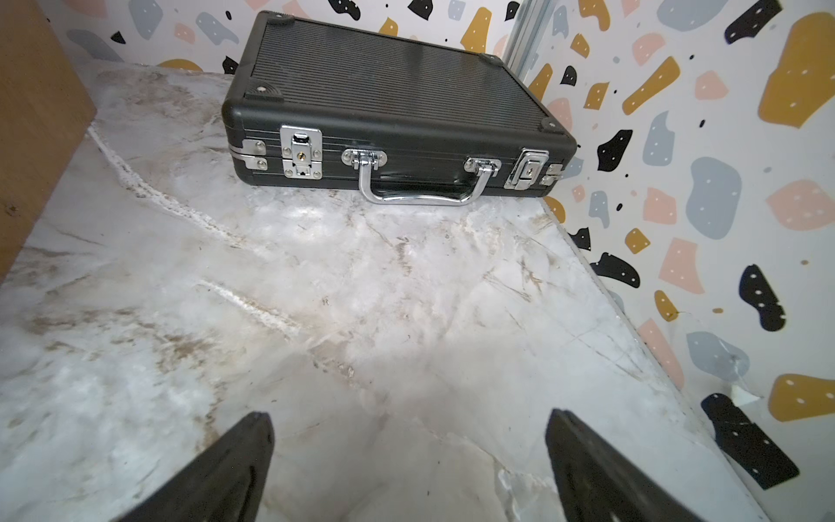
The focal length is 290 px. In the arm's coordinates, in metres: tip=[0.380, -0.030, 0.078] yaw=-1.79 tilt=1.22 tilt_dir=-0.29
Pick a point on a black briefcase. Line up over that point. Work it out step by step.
Black briefcase: pixel (413, 122)
Spot straight below the gripper: (388, 469)
Gap right in the picture ~ -0.001 m
Gap up in the picture ~ 0.202 m
Picture right, in the arm's axes = (cos(yaw), sin(yaw)) = (cos(-1.79), sin(-1.79)) = (-0.217, -0.976)
Picture up, in the arm's axes = (-sin(yaw), cos(yaw)) = (0.976, -0.217)
Move = gap right * picture right + gap up * picture up = -0.001 * (-0.217, -0.976) + 0.202 * (0.976, -0.217) = (0.197, -0.043) m
New position = tip + move = (0.380, -0.030) + (0.197, -0.043) = (0.577, -0.073) m
Length of the move = sqrt(0.197**2 + (-0.043)**2) = 0.202 m
Lined up to begin with (within 0.02 m)? 0.202 >= 0.02, so no
